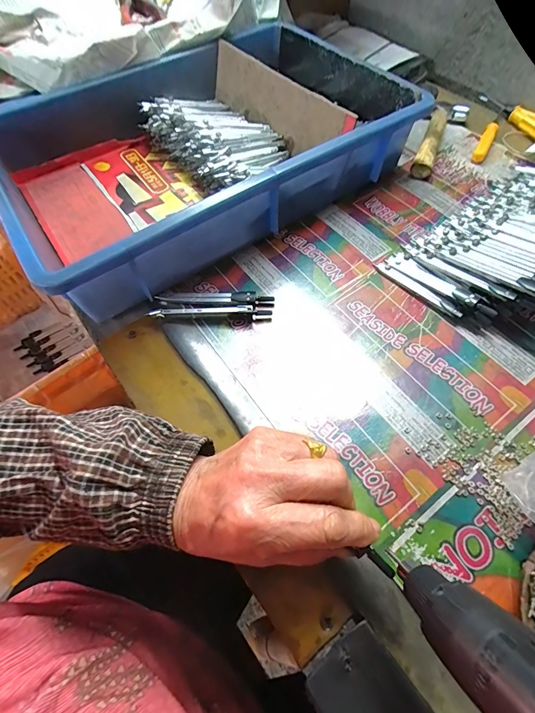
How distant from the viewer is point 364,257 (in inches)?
14.30

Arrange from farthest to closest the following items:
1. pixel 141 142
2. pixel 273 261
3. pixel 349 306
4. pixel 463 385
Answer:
1. pixel 141 142
2. pixel 273 261
3. pixel 349 306
4. pixel 463 385

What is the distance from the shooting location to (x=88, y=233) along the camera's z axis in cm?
39.5

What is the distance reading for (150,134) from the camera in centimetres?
44.8

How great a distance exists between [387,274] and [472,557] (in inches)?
9.86

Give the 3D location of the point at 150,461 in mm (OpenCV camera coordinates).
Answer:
(-74, 67, 216)

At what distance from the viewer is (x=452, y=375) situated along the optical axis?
0.292 m

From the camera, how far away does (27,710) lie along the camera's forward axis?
181 millimetres

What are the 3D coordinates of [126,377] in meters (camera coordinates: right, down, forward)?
(-0.124, 0.019, 0.299)

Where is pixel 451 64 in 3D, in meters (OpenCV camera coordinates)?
(0.272, -0.429, 0.509)

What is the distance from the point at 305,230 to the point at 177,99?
0.240m

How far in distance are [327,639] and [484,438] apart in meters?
0.181

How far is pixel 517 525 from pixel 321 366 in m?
0.178

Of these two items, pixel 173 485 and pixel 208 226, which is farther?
pixel 208 226

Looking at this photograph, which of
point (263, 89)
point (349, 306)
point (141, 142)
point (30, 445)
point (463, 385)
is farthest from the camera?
point (141, 142)

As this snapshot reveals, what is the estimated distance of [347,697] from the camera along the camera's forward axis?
0.187 meters

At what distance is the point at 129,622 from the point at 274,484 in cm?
24.0

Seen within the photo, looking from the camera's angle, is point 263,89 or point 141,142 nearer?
point 263,89

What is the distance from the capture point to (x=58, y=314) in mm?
719

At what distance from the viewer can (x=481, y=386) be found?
0.936 feet

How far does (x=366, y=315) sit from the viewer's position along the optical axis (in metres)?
0.326

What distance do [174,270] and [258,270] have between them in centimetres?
8.6

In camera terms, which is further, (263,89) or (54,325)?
(54,325)
